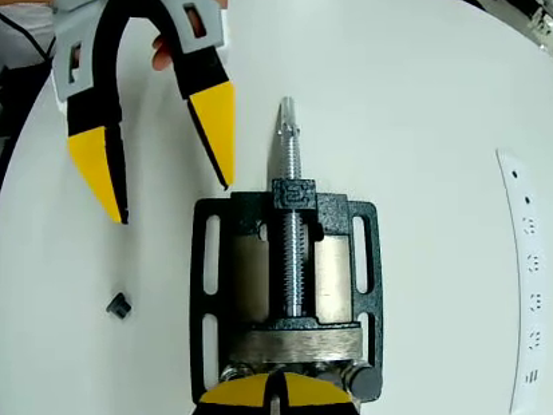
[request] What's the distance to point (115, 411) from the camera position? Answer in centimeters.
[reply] 15 centimeters
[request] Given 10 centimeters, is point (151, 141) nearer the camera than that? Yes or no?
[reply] no
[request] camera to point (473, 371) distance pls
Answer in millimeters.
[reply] 175 millimeters
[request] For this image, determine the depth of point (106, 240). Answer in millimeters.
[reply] 198 millimeters
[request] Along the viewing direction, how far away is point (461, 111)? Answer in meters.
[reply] 0.27 meters
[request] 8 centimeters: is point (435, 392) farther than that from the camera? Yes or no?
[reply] yes
